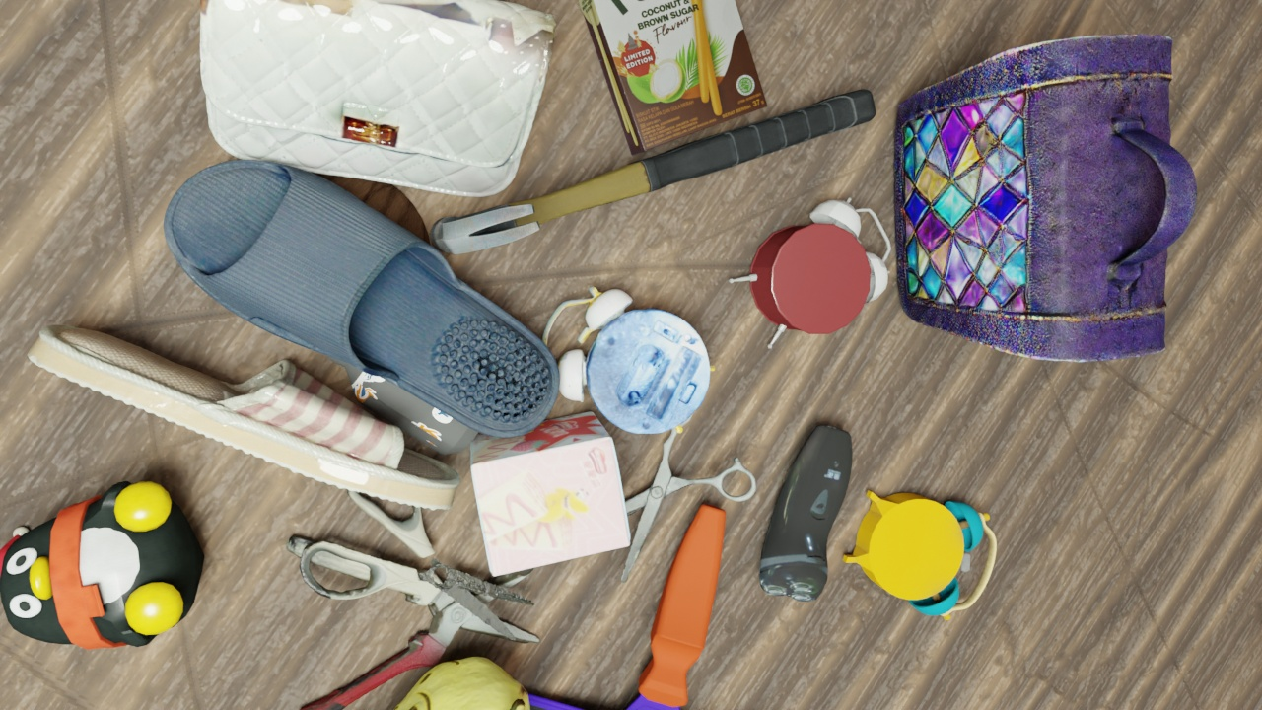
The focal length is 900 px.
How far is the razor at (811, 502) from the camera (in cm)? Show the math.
Edges: (827, 424), (788, 596)
Actual size across the line of sight ≈ 13.8 cm
Apparent size = √((827 - 788)² + (596 - 424)²) = 176 px
Depth = focal length · actual size / apparent size = 900 · 13.8 / 176 = 70.6 cm
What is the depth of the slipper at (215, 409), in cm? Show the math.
Edges: (48, 327), (457, 488)
Actual size across the line of sight ≈ 27.4 cm
Apparent size = √((457 - 48)² + (488 - 327)²) = 440 px
Depth = focal length · actual size / apparent size = 900 · 27.4 / 440 = 56.0 cm
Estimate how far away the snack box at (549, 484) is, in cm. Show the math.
Edges: (477, 507), (621, 478)
Actual size across the line of sight ≈ 10.2 cm
Apparent size = √((621 - 477)² + (507 - 478)²) = 147 px
Depth = focal length · actual size / apparent size = 900 · 10.2 / 147 = 62.4 cm
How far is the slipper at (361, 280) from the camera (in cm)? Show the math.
Edges: (174, 193), (555, 385)
Actual size across the line of sight ≈ 26.1 cm
Apparent size = √((555 - 174)² + (385 - 193)²) = 427 px
Depth = focal length · actual size / apparent size = 900 · 26.1 / 427 = 55.0 cm
